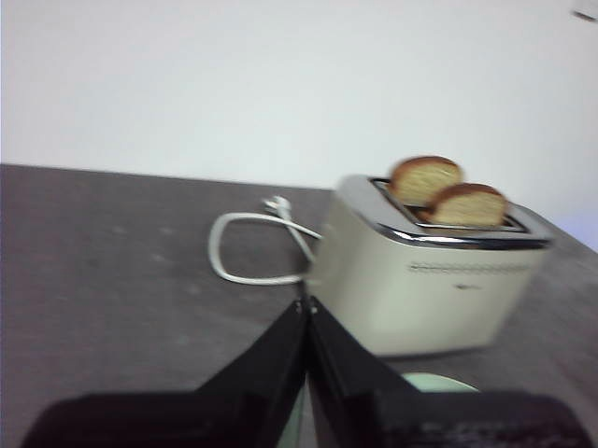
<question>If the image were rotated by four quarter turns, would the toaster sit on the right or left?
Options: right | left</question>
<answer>right</answer>
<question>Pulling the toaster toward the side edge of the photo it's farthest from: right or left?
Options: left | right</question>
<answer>left</answer>
